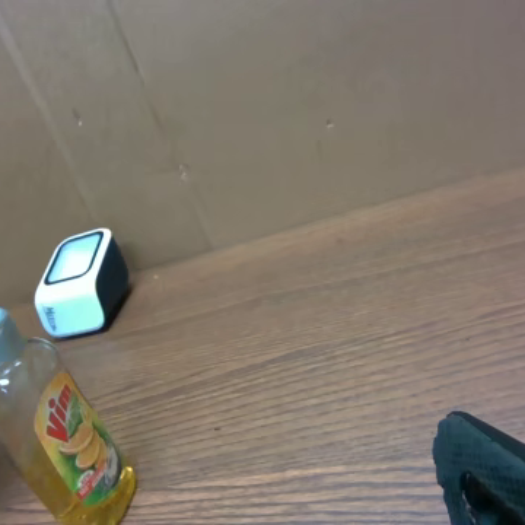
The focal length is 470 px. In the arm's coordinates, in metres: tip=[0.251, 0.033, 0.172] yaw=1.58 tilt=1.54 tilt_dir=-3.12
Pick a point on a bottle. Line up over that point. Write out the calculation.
Bottle: at (47, 428)
Going straight down, the gripper lands: below the image
Error right in the image ~ -0.141 m
Error up in the image ~ 0.136 m
Image right, in the arm's axes = (cos(yaw), sin(yaw)) = (cos(1.58), sin(1.58)) = (-0.009, 1.000)
Image up, in the arm's axes = (-sin(yaw), cos(yaw)) = (-1.000, -0.009)
Move = error right * image right + error up * image up = -0.141 * (-0.009, 1.000) + 0.136 * (-1.000, -0.009) = (-0.135, -0.142) m
Goal = tip + move = (0.251, 0.033) + (-0.135, -0.142) = (0.116, -0.109) m
Length of the move = sqrt((-0.135)**2 + (-0.142)**2) = 0.196 m
Lined up before the move (within 0.02 m)? 0.196 >= 0.02, so no
